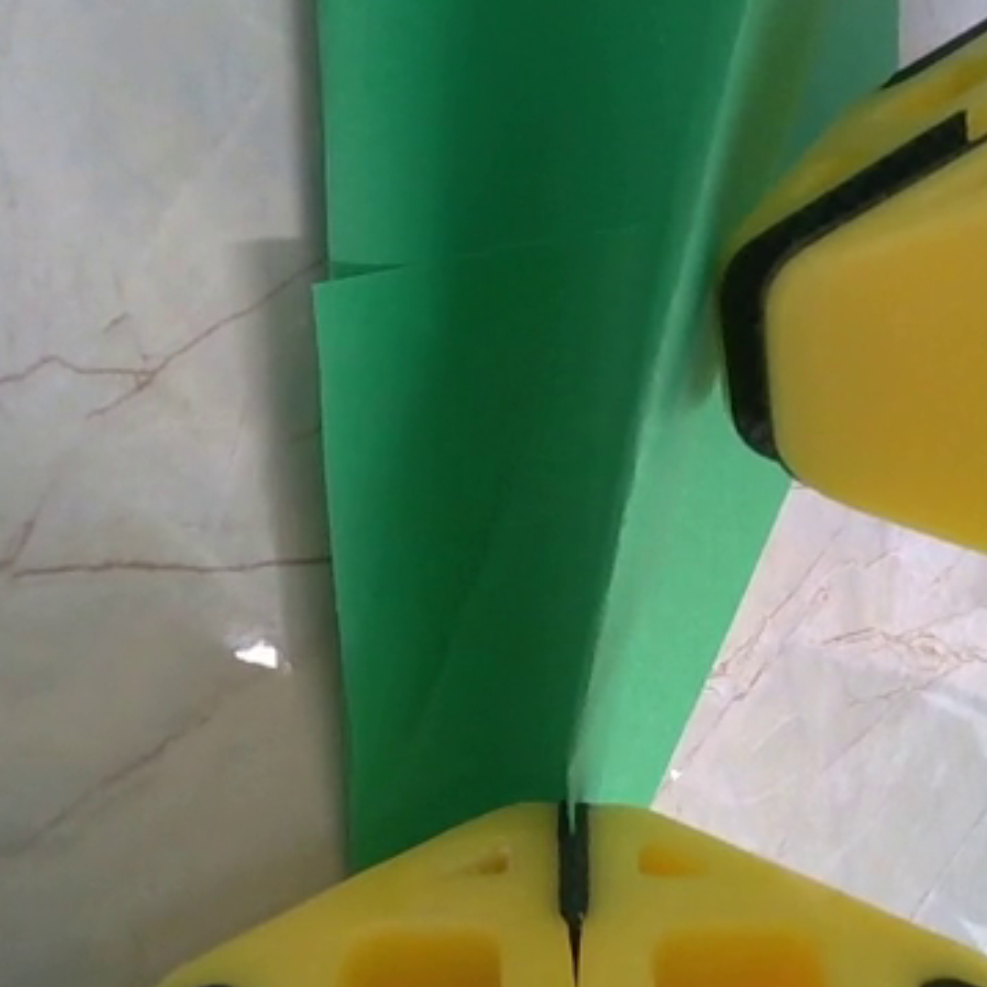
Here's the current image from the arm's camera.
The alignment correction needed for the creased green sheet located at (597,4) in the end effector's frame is 2 millimeters to the right and 67 millimeters up.
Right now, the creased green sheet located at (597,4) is 76 millimeters from the gripper tips.
